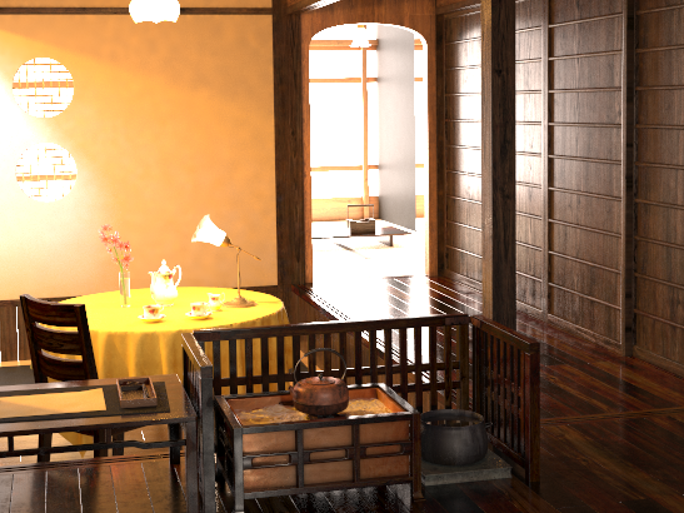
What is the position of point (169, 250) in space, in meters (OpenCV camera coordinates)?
(-1.26, -0.04, 8.06)

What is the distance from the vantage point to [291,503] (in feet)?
12.5

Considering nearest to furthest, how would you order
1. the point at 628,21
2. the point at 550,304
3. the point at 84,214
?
1. the point at 628,21
2. the point at 550,304
3. the point at 84,214

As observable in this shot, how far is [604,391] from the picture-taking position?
5.21 metres

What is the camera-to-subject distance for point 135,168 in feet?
26.0

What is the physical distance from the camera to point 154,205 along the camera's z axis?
7.99 meters

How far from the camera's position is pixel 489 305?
4.55m

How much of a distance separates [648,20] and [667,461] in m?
2.39

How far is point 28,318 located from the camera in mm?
4945

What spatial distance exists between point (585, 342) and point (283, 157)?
2.91 meters

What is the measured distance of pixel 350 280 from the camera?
8.45 metres

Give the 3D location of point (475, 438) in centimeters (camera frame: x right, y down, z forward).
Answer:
(48, 65, 404)

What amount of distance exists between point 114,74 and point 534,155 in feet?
9.98

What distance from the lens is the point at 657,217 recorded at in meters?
5.60

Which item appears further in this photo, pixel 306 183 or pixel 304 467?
pixel 306 183

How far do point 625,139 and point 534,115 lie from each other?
115cm

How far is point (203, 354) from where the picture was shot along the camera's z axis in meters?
3.80

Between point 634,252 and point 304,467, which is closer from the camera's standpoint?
point 304,467

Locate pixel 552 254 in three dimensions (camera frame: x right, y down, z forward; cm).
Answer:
(125, -1, 666)

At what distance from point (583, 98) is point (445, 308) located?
1.77 metres

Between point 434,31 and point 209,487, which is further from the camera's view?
point 434,31

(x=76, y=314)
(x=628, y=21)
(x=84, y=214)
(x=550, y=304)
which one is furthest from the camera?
(x=84, y=214)

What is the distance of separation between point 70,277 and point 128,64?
1.58 m
